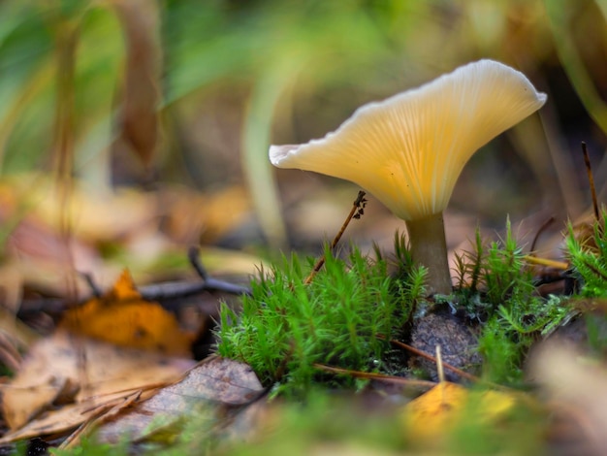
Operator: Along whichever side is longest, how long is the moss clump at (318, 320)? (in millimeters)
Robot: around 36 millimeters
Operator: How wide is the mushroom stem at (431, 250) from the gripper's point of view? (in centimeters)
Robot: Roughly 0.7 centimeters.
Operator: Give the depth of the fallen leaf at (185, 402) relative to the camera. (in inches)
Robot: About 6.2 inches from the camera.
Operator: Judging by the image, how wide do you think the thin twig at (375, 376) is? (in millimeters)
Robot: About 1 millimeter, judging by the image.
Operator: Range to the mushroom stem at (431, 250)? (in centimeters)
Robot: Looks like 17.0 centimeters.
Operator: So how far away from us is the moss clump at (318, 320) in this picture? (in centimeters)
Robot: 15.4 centimeters, roughly.
